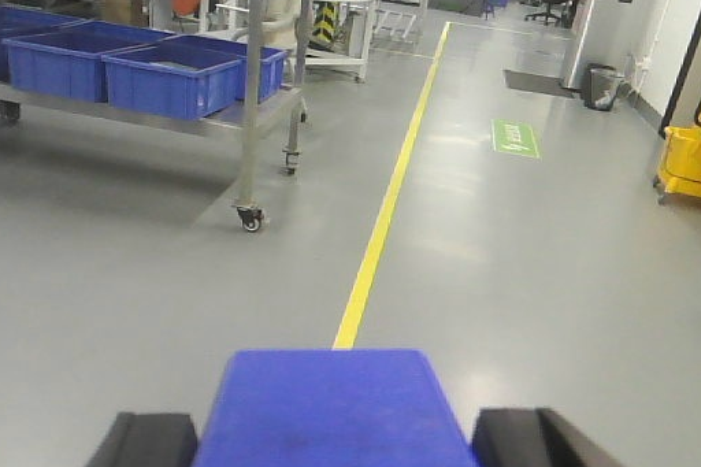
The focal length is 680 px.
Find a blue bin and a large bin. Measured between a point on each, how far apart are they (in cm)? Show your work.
Blue bin: at (166, 78), depth: about 226.0 cm
Large bin: at (56, 62), depth: about 231.9 cm
Difference in the image plane: about 38.8 cm
Depth difference = 231.9 - 226.0 = 5.9 cm
Total distance = sqrt(difference in the image plane^2 + depth difference^2) = sqrt(38.8^2 + 5.9^2) = 39.2 cm
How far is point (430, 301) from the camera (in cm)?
222.9
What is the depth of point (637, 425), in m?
1.771
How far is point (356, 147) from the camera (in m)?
3.616
